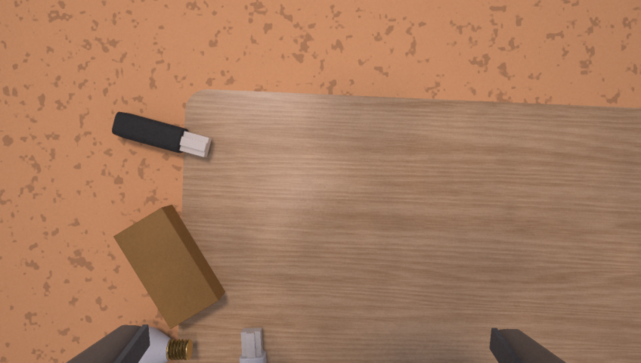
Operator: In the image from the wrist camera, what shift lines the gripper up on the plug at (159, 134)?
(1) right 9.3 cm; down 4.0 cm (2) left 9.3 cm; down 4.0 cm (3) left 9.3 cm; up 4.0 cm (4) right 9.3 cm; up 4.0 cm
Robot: 3
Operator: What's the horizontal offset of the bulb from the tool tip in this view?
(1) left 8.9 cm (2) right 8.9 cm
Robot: 1
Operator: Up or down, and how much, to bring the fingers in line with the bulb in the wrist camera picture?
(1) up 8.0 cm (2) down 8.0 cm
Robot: 2
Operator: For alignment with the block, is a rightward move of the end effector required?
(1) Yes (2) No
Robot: 2
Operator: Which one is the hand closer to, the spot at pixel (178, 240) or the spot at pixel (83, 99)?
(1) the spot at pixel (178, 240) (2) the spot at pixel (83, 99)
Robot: 1
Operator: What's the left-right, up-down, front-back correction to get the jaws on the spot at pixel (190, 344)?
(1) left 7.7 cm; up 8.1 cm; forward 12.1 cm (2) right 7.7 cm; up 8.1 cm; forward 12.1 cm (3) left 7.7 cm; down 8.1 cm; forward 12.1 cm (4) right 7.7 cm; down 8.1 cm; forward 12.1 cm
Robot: 3
